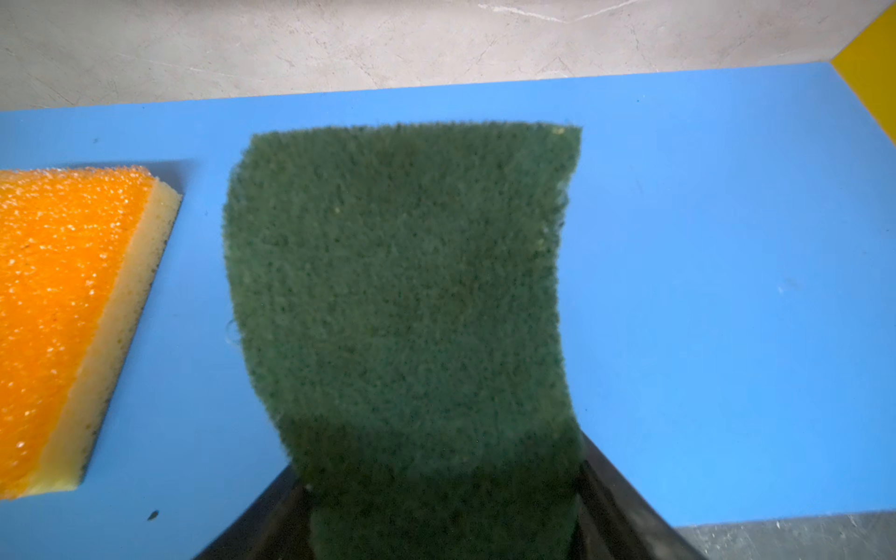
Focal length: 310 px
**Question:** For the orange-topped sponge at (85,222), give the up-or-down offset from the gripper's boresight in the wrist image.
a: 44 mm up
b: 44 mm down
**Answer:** a

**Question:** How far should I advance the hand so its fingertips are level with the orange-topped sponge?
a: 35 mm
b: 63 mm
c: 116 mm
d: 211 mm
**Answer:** b

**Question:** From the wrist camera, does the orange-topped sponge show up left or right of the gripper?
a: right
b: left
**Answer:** b

